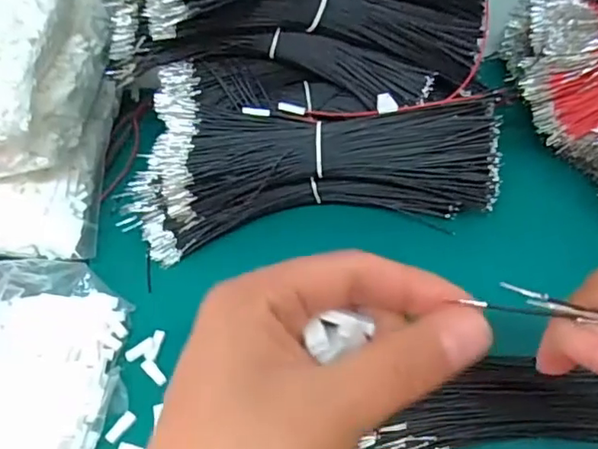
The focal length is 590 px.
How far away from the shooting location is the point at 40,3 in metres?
0.397

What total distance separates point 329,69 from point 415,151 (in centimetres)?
9.1

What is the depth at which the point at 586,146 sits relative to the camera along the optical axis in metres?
0.420

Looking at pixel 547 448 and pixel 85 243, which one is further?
pixel 85 243

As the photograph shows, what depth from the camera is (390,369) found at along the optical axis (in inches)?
6.61

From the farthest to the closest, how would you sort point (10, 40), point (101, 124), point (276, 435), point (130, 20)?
point (101, 124) > point (130, 20) > point (10, 40) > point (276, 435)

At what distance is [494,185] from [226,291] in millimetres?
265

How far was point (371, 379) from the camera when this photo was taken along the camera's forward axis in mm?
167

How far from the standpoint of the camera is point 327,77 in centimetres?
42.8

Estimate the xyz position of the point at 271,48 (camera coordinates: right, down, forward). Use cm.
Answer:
(-2.0, -12.7, 42.7)

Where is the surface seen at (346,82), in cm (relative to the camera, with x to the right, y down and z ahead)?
(3.5, -10.3, 42.7)

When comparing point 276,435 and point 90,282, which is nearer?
point 276,435

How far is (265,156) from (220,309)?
0.728 feet

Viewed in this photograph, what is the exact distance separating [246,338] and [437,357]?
0.056m

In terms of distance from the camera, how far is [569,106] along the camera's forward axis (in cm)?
41.7

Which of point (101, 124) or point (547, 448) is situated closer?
point (547, 448)

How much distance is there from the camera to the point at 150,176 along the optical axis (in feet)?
1.413

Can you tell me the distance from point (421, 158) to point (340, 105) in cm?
8.3

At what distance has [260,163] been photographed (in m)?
0.393

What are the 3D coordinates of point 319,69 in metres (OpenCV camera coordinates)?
(0.015, -0.112, 0.427)

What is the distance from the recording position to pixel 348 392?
16.6 centimetres

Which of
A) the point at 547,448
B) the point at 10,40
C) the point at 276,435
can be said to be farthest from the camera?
the point at 10,40

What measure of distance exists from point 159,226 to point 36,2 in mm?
168
